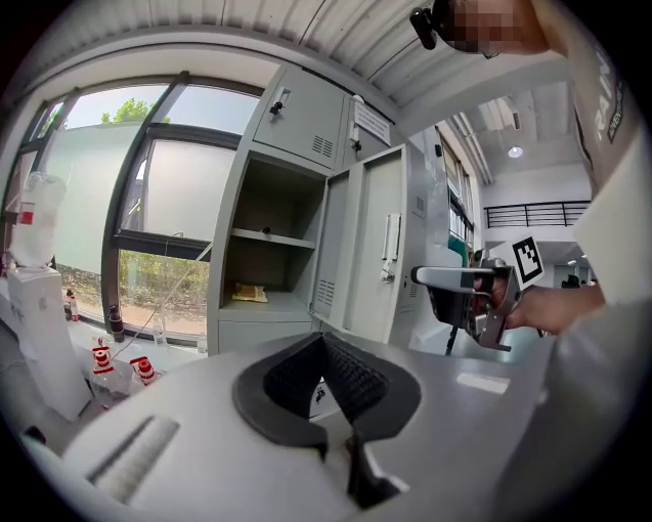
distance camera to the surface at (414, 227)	27.1 inches.
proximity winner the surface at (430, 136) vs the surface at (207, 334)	The surface at (207, 334).
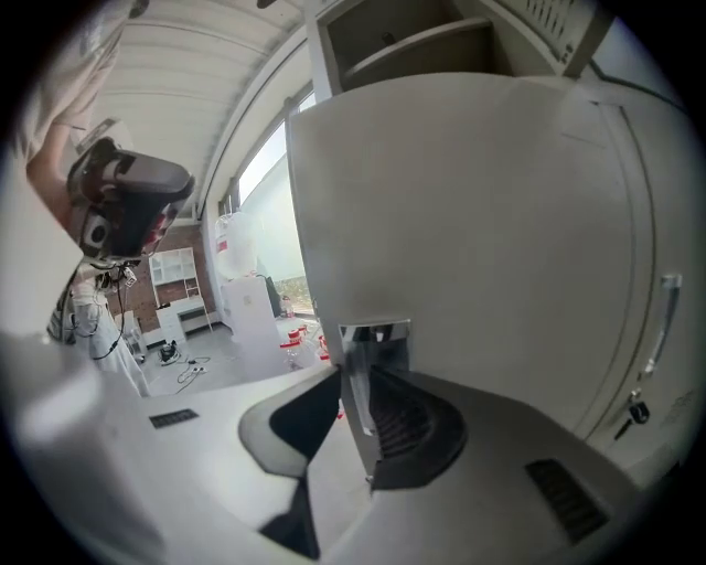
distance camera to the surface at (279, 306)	65.8 inches.
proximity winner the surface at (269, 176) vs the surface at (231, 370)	The surface at (231, 370).
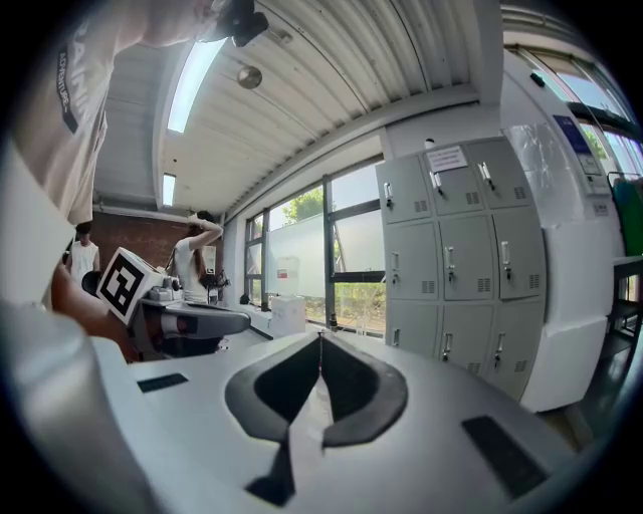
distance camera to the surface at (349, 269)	74.6 inches.
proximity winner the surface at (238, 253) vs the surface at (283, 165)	The surface at (283, 165).
